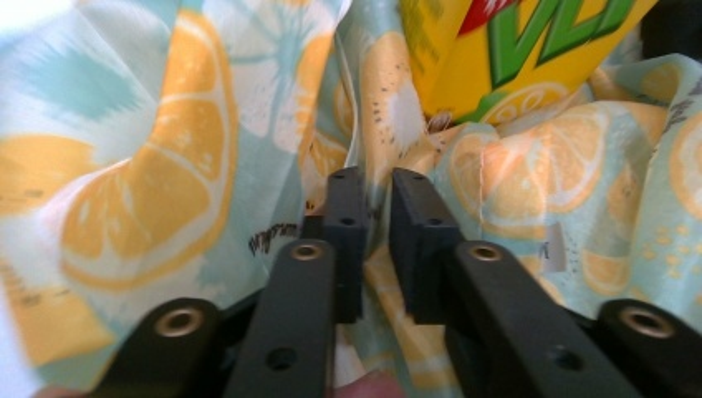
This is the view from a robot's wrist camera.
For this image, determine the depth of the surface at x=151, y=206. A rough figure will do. approx. 4 inches
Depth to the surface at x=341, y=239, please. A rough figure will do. approx. 3 inches
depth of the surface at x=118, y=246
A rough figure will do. approx. 4 inches
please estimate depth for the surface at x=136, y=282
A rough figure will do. approx. 4 inches
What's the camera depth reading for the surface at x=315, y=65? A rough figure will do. approx. 5 inches
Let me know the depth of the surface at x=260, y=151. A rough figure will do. approx. 4 inches
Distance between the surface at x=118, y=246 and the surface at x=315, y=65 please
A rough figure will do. approx. 3 inches
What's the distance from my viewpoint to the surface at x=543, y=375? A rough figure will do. approx. 2 inches
